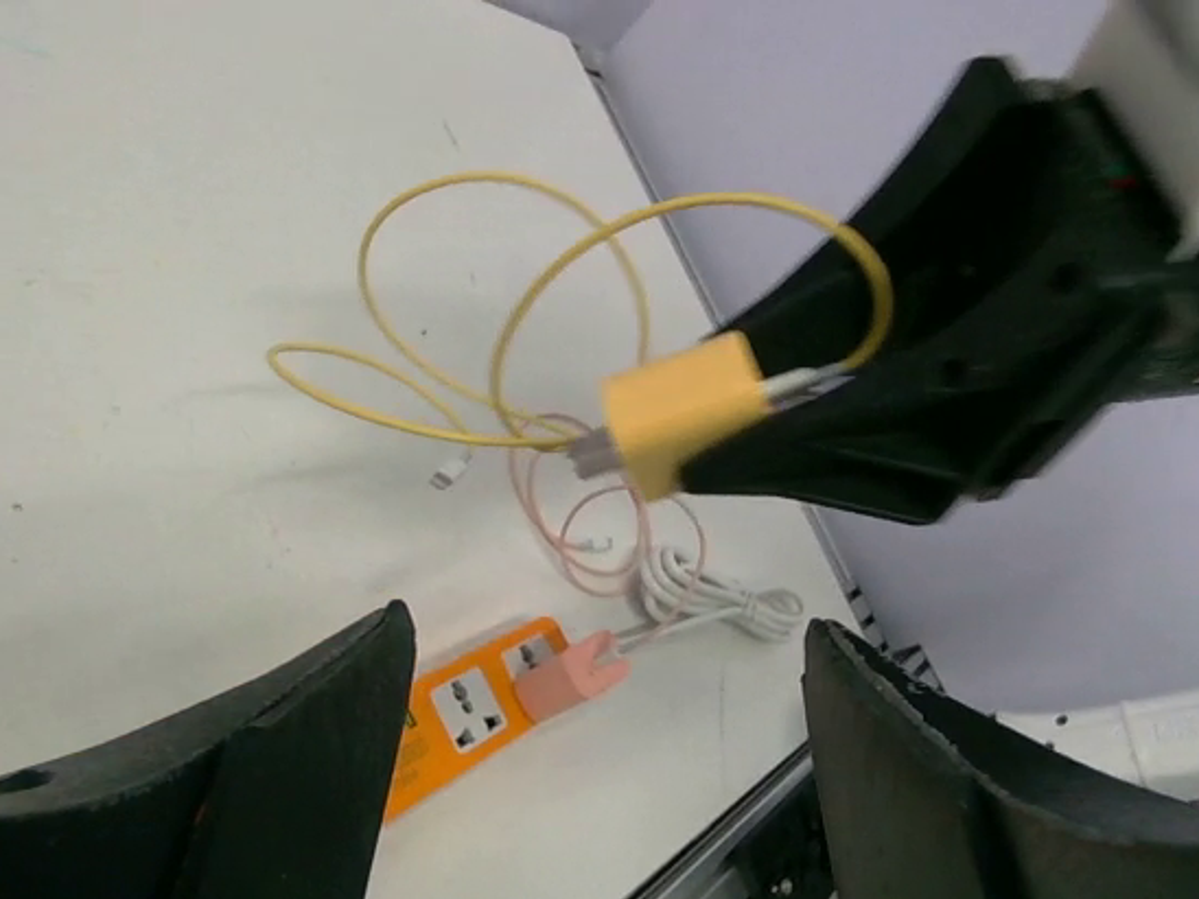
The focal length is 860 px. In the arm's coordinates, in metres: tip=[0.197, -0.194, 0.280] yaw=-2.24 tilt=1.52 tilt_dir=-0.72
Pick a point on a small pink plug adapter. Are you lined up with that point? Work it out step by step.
Small pink plug adapter: pixel (589, 668)
Where the gripper would land if lowered vertically: (99, 884)
Gap right in the image ≈ 0.163 m
Gap up in the image ≈ 0.118 m
Image right, in the arm's axes = (cos(yaw), sin(yaw)) = (cos(-2.24), sin(-2.24)) = (-0.620, -0.784)
Image up, in the arm's axes = (-sin(yaw), cos(yaw)) = (0.784, -0.620)
Move = gap right × image right + gap up × image up = 0.163 × (-0.620, -0.784) + 0.118 × (0.784, -0.620) = (-0.009, -0.201) m
New position = tip + move = (0.197, -0.194) + (-0.009, -0.201) = (0.188, -0.395) m
Length of the move = √((-0.009)² + (-0.201)²) = 0.201 m
Lined up (within 0.02 m)? 0.201 ≥ 0.02, so no
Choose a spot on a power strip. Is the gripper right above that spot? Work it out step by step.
Power strip: pixel (467, 716)
Where the gripper would land if lowered vertically: (99, 884)
Gap right in the image ≈ 0.124 m
Gap up in the image ≈ 0.094 m
Image right, in the arm's axes = (cos(yaw), sin(yaw)) = (cos(-2.24), sin(-2.24)) = (-0.620, -0.784)
Image up, in the arm's axes = (-sin(yaw), cos(yaw)) = (0.784, -0.620)
Move = gap right × image right + gap up × image up = 0.124 × (-0.620, -0.784) + 0.094 × (0.784, -0.620) = (-0.003, -0.155) m
New position = tip + move = (0.197, -0.194) + (-0.003, -0.155) = (0.194, -0.349) m
Length of the move = √((-0.003)² + (-0.155)²) = 0.155 m
Lined up (within 0.02 m)? 0.155 ≥ 0.02, so no
